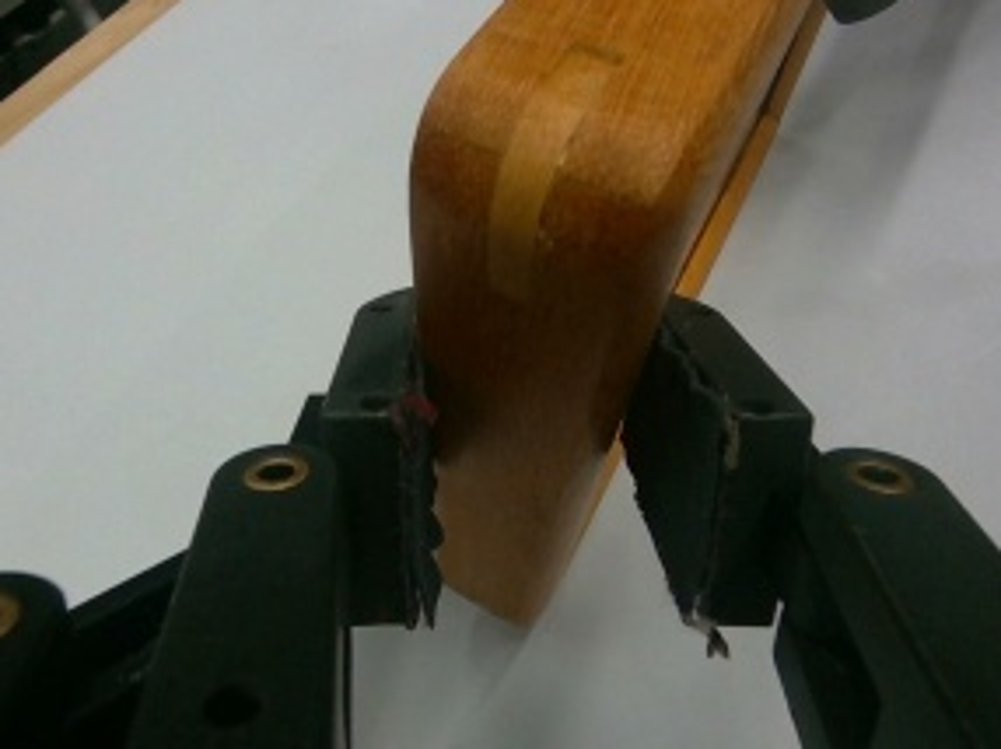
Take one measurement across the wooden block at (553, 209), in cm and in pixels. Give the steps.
Real size ≈ 2.8 cm
Opposite edges: (416, 149), (681, 266)
Size in the image = √((681 − 416)² + (266 − 149)²) = 290 px
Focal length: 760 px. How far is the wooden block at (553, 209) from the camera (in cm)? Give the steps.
Depth = focal length × real size ÷ size in the image = 760 × 2.8 ÷ 290 = 7.3 cm
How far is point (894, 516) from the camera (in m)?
0.07
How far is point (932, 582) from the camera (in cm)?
5.8
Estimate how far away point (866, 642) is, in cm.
5.9
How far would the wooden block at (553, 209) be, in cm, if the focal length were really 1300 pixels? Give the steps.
Depth = focal length × real size ÷ size in the image = 1300 × 2.8 ÷ 290 = 12.6 cm
